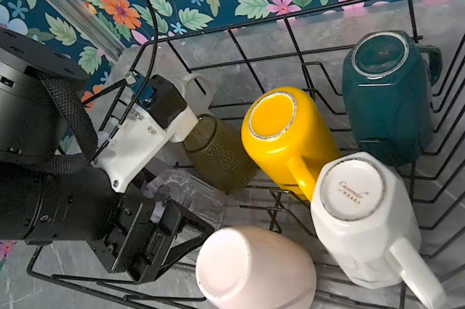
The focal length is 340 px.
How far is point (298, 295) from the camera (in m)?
0.304
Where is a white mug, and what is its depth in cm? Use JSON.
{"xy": [253, 269], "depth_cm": 25.9}
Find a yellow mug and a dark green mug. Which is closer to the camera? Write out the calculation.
Yellow mug: pixel (287, 139), depth ≈ 30.3 cm
Dark green mug: pixel (388, 76), depth ≈ 26.8 cm
Depths: 26.8 < 30.3
Closer: dark green mug
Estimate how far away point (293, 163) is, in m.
0.304
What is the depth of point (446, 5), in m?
0.456
